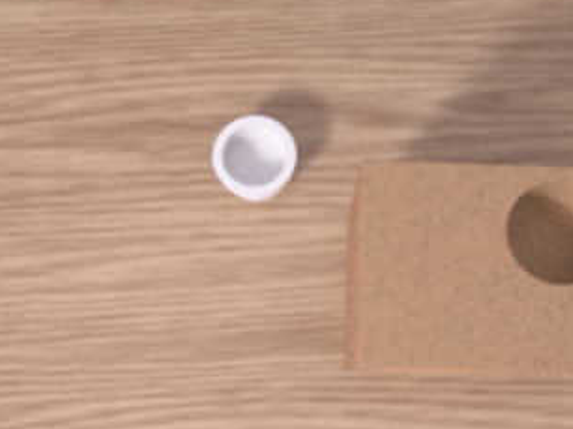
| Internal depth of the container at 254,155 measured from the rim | 12 mm |
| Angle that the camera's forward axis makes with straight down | 14 degrees |
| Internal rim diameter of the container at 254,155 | 26 mm |
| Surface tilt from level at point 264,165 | 0 degrees |
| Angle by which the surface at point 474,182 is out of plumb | 90 degrees |
